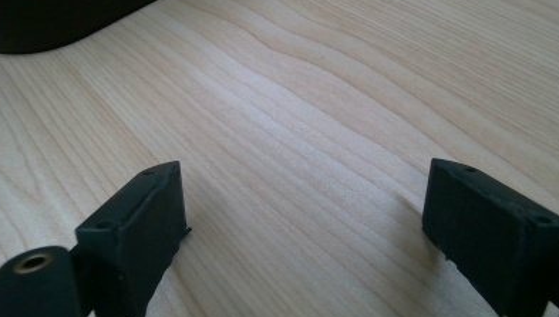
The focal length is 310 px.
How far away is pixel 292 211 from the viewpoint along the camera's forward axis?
10.4 centimetres

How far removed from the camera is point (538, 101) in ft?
0.42

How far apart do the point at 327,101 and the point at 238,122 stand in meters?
0.04

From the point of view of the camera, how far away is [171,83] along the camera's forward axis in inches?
5.12

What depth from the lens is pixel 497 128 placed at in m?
0.12

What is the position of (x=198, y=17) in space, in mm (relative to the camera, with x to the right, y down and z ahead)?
(-40, -69, 150)

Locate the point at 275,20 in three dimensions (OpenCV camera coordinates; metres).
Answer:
(-0.002, -0.067, 0.150)

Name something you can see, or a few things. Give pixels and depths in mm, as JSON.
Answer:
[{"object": "tray", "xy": [41, 12], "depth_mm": 124}]

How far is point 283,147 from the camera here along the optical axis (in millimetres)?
116

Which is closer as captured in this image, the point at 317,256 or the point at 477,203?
the point at 477,203

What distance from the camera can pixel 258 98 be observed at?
12.6 centimetres

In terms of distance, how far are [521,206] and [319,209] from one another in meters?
0.06

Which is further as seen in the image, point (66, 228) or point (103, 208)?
point (66, 228)

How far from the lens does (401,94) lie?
0.13 metres

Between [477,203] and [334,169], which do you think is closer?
[477,203]

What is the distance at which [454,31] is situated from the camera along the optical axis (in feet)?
0.48

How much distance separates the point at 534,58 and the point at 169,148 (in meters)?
0.16

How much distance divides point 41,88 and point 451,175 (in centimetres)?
15.5
